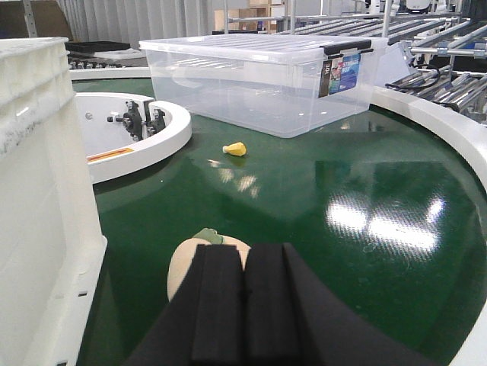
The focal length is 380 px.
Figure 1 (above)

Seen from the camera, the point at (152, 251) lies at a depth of 42.3 centimetres.
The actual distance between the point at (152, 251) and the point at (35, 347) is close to 15.7 centimetres.
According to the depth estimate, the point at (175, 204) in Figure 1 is 52.5 centimetres from the camera.
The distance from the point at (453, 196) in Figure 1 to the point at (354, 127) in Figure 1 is 33.1 centimetres.
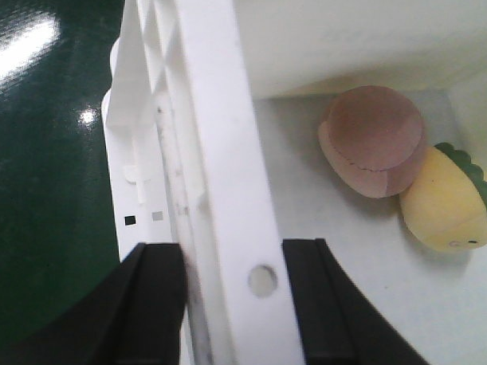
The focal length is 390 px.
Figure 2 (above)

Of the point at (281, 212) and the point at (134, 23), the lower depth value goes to the point at (134, 23).
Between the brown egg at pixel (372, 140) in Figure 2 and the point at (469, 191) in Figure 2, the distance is 7.6 centimetres.
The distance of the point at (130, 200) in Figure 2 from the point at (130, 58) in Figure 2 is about 12.7 centimetres.
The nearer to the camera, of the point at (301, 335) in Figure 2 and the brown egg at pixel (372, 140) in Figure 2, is the point at (301, 335) in Figure 2.
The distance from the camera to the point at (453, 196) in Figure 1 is 52.6 centimetres.
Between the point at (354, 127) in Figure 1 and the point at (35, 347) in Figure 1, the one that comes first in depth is the point at (35, 347) in Figure 1.
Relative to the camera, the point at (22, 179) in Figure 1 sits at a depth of 26.4 centimetres.
